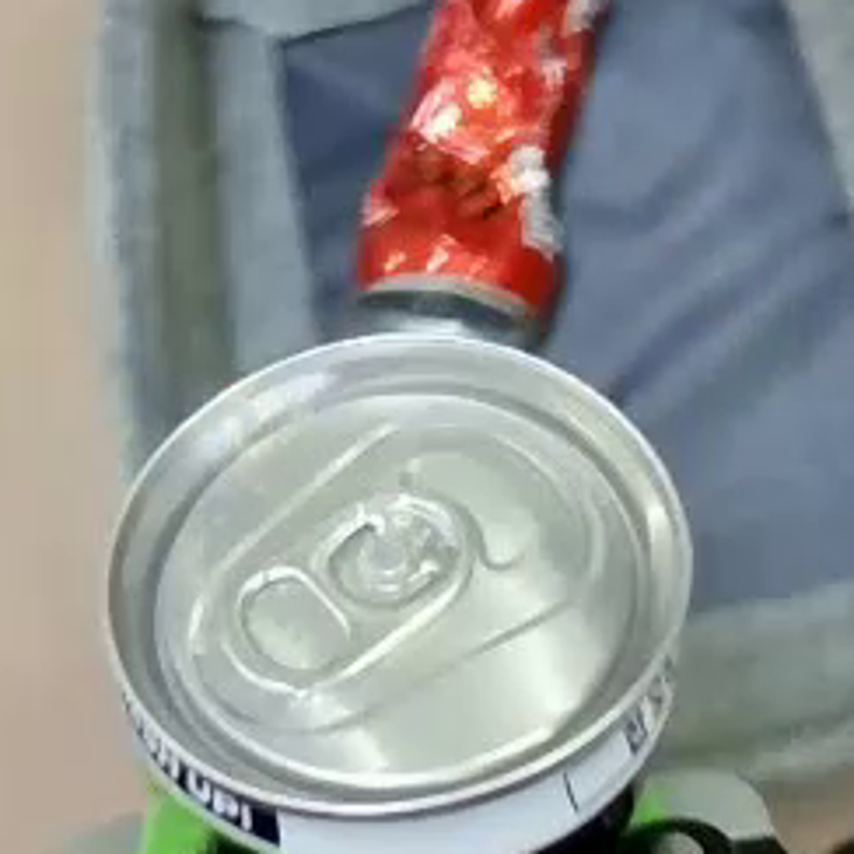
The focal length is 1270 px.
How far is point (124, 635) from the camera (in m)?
0.120
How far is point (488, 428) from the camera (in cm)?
12.8
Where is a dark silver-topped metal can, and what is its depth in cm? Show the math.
Pixel: (397, 617)
Endpoints: (112, 638), (631, 781)
Span in pixels = √((631 − 112)² + (781 − 638)²) = 538 px
Real span ≈ 5.1 cm
Depth = focal length × real span ÷ span in pixels = 1270 × 5.1 ÷ 538 = 12.0 cm
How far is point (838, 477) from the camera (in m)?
0.321
